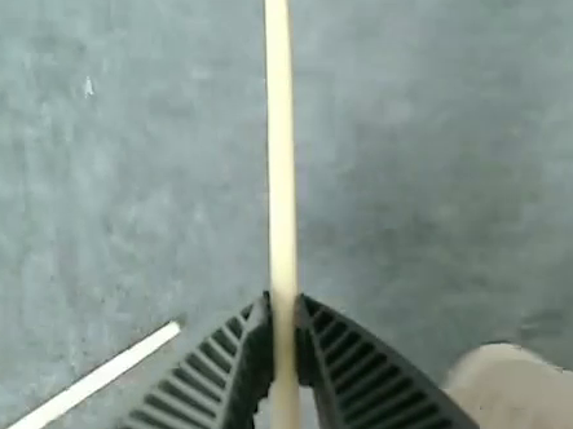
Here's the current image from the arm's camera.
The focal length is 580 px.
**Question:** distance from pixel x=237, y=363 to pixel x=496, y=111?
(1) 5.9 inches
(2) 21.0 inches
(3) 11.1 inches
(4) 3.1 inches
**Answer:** (1)

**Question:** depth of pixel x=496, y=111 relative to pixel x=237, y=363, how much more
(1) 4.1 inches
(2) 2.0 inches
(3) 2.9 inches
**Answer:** (1)

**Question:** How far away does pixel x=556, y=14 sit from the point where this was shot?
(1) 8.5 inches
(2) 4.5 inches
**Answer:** (1)

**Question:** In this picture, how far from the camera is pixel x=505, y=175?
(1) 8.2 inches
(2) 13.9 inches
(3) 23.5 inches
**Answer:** (1)

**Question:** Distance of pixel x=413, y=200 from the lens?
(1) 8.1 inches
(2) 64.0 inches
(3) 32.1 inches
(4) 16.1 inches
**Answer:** (1)

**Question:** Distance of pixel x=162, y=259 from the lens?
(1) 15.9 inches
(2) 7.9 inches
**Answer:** (2)

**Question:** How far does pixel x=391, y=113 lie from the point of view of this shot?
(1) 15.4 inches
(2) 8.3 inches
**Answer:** (2)

